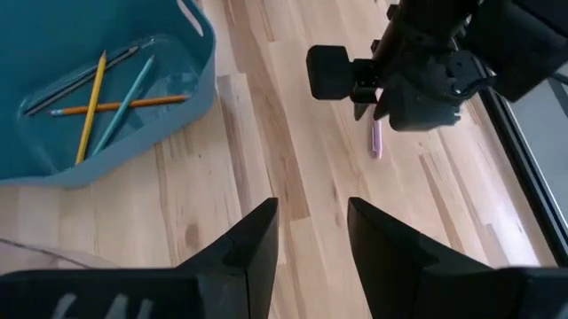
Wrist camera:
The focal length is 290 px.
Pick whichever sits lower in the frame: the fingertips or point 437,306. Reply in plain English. Point 437,306 is lower in the frame.
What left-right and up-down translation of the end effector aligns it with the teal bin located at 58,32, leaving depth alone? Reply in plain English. Adjust 29.6cm to the left and 8.0cm up.
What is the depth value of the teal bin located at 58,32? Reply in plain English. The depth is 35.2cm.
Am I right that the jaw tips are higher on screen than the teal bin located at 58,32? No.
